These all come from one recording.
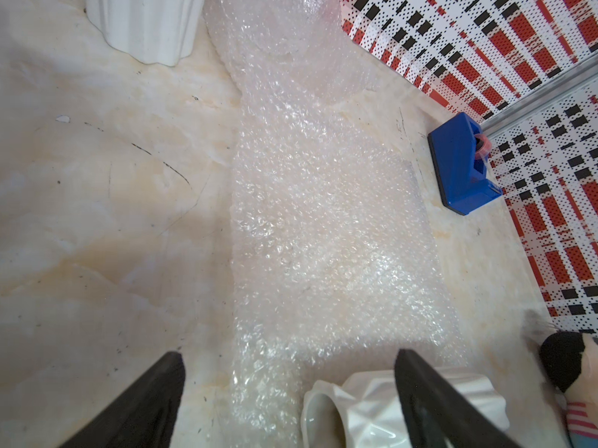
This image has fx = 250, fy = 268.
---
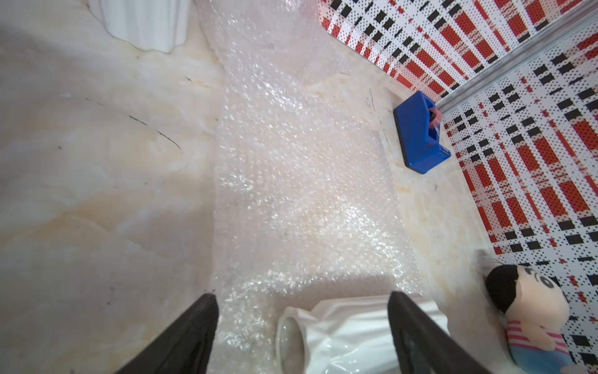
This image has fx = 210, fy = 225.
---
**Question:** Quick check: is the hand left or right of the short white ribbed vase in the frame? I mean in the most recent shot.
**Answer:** right

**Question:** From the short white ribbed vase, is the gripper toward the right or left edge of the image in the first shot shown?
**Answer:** right

